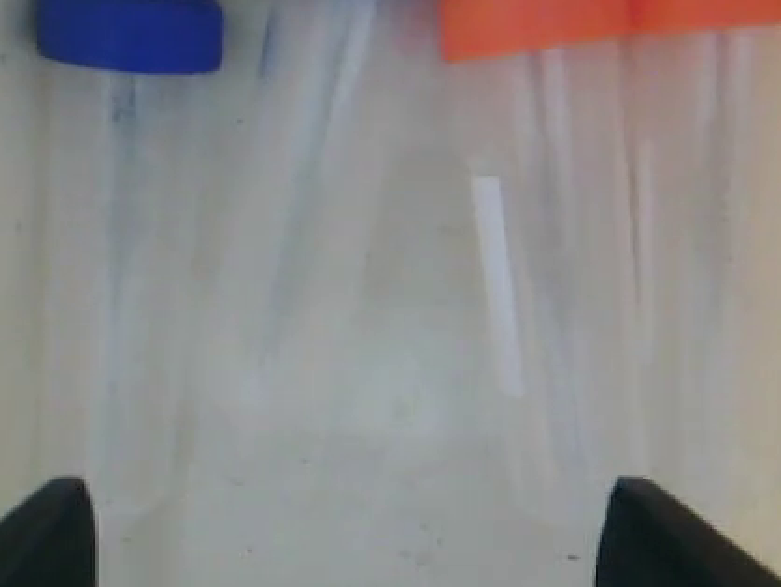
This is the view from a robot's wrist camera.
When passing the blue cap near 141,30 over to the orange-capped tube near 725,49, does the object travel rightward in the photo?
1: yes
2: no
Answer: 1: yes
Suppose the camera faces due south. Is the orange-capped tube on the east or west side of the blue cap near 141,30?
1: west
2: east
Answer: 1: west
If you cut the picture in two and binned the half with the orange-red cap near 572,4, which half, right or left, did you bin?
1: left
2: right
Answer: 2: right
If the gripper moves right in the camera's view, relative to the orange-red cap near 572,4 is it heading away from it or toward it?
1: away from it
2: toward it
Answer: 2: toward it
